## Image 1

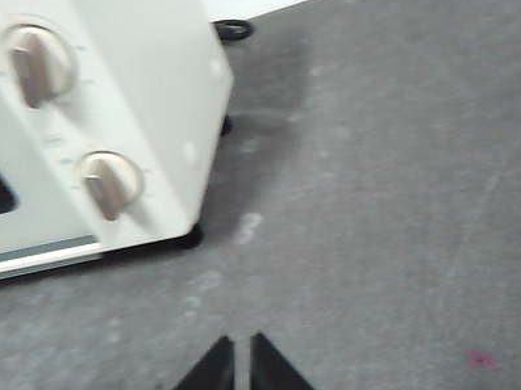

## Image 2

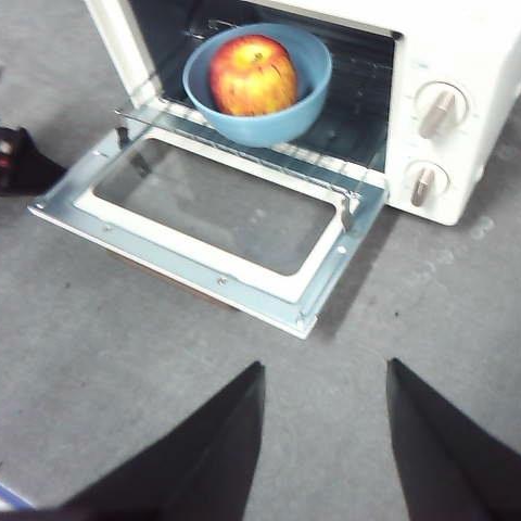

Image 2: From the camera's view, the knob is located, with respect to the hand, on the right.
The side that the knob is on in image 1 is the left.
